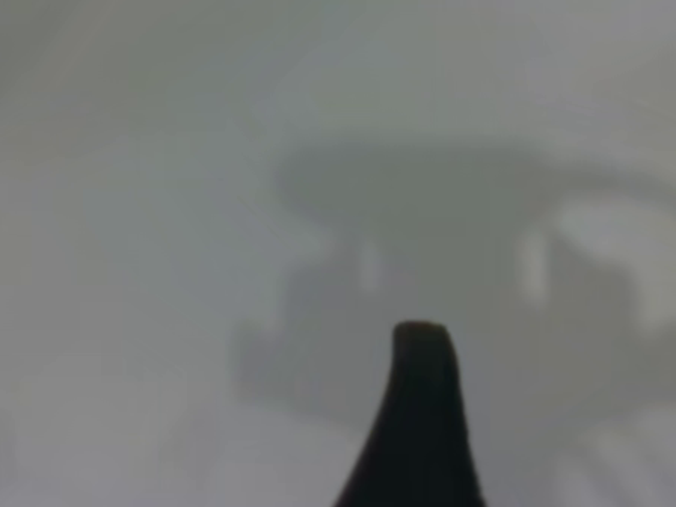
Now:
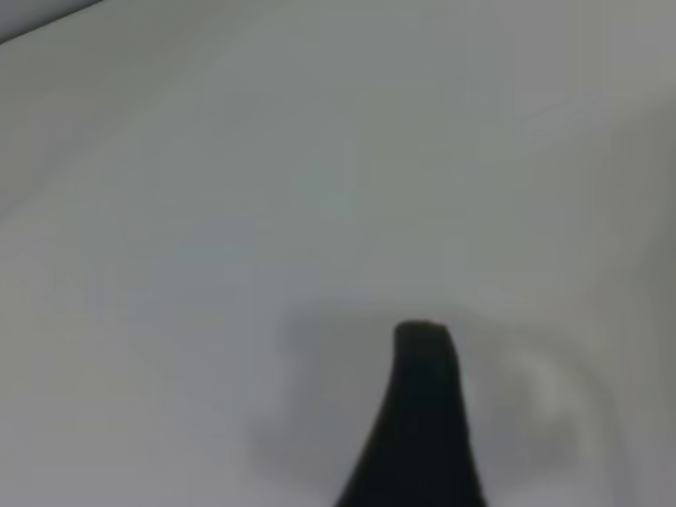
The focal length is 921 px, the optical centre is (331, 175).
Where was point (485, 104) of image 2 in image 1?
[546, 30]
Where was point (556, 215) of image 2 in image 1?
[666, 194]
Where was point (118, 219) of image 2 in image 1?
[11, 241]
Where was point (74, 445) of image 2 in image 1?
out of view
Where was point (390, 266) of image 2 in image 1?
[418, 287]
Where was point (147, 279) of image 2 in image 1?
[61, 328]
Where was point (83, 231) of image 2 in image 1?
out of view
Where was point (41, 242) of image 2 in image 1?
out of view
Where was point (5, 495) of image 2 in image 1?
out of view
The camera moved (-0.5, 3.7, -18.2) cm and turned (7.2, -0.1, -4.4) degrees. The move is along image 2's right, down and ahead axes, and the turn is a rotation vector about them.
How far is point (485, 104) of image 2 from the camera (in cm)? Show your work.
Match in image 1: (546, 30)
Lens distortion: small
Corrected for the turn = (546, 30) rotated by (-7.2, 0.1, 4.4) degrees = (551, 163)
Shift in x = 551 - 485 = 66 px
Pixels from centre = 551 - 331 = 220 px
Depth = (focal length * move right - pixels from centre * move ahead) / shift = (921 * (-0.5) - 220 * (-18.2)) / 66 = (-460.5 - (-4004)) / 66 = 3543.5 / 66 = 53.7 cm
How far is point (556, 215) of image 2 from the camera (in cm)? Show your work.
Match in image 1: (666, 194)
Lens distortion: small
Corrected for the turn = (666, 194) rotated by (-7.2, 0.1, 4.4) degrees = (665, 337)
Shift in y = 337 - 215 = 122 px
Pixels from centre = 337 - 175 = 162 px
Depth = (focal length * move down - pixels from centre * move ahead) / shift = (921 * 3.7 - 162 * (-18.2)) / 122 = (3407.7 - (-2948.4)) / 122 = 6356.1 / 122 = 52.1 cm
